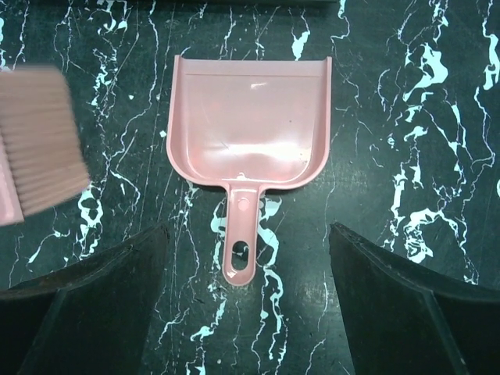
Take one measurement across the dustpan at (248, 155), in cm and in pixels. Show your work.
True size ≈ 20.2 cm
Edges: (247, 283), (249, 61)
Size in the image = √((249 - 247)² + (283 - 61)²) = 222 px
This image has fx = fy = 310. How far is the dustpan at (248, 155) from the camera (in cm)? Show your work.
Distance from the camera = focal length · true size / size in the image = 310 · 20.2 / 222 = 28.2 cm
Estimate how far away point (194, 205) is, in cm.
28.7
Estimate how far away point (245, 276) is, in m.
0.24
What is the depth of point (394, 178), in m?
0.28
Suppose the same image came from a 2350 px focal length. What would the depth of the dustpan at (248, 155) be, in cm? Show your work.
Distance from the camera = focal length · true size / size in the image = 2350 · 20.2 / 222 = 213.8 cm
